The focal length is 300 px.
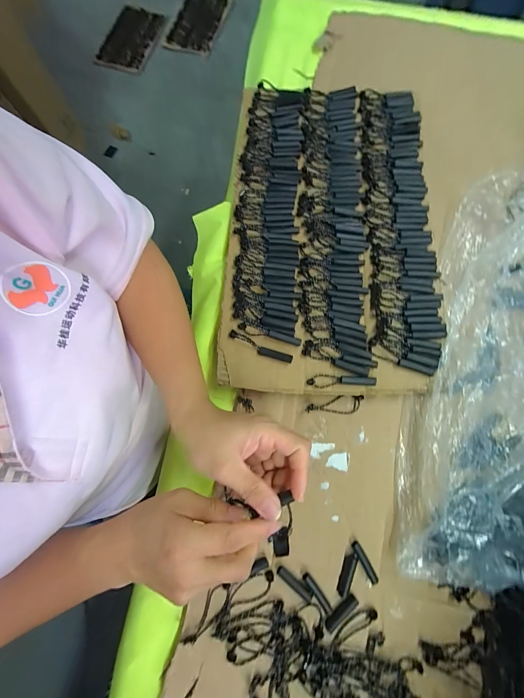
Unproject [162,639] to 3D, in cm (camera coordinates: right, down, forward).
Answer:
(-9.7, 28.4, 29.4)

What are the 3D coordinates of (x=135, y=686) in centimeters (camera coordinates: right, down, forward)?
(-12.1, 32.3, 28.7)

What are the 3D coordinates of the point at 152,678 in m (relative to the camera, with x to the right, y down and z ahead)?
(-0.104, 0.315, 0.287)

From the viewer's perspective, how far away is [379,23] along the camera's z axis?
46.5cm

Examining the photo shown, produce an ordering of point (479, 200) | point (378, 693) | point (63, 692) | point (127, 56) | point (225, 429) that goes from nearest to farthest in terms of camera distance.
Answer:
point (225, 429) < point (378, 693) < point (479, 200) < point (63, 692) < point (127, 56)

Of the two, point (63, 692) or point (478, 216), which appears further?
point (63, 692)

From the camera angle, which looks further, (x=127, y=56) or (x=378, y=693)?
(x=127, y=56)

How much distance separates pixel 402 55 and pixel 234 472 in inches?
26.99

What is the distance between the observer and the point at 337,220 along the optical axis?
370 mm

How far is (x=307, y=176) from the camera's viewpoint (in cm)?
39.6

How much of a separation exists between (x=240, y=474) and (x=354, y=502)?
0.154m

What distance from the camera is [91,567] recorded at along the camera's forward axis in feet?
0.769

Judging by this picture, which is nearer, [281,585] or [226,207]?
[281,585]

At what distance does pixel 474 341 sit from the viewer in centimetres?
33.6

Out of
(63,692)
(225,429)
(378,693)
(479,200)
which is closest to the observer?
(225,429)

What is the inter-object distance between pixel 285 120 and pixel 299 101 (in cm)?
4.3

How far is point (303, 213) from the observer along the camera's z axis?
15.00 inches

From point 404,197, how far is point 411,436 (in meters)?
0.293

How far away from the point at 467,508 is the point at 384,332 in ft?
0.585

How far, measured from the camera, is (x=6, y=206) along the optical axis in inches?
6.81

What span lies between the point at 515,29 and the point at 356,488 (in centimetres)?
72.6

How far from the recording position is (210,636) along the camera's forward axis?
0.285m

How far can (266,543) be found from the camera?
304 millimetres
